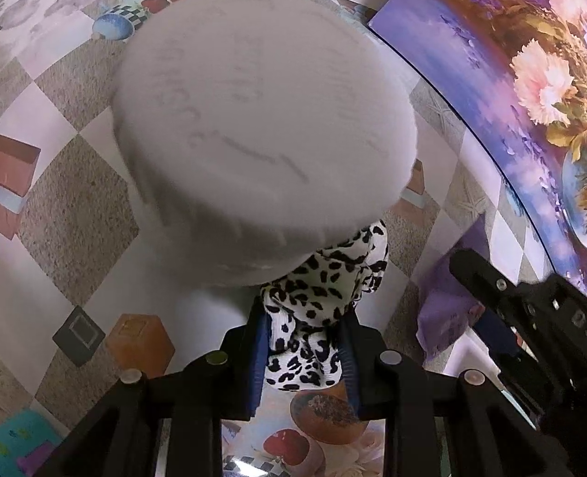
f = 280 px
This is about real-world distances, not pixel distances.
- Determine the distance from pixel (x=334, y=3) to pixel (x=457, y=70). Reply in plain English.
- approx 5.2 inches
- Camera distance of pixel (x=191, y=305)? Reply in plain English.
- Approximately 4.7 inches.
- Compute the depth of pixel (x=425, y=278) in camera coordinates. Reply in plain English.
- Roughly 6.5 inches.
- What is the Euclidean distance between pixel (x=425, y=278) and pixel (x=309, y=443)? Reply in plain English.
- Straight line: 4.8 inches.
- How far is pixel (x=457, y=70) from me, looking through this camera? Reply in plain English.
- 7.5 inches from the camera.
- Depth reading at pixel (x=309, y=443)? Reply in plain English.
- It's roughly 4.8 inches from the lens.
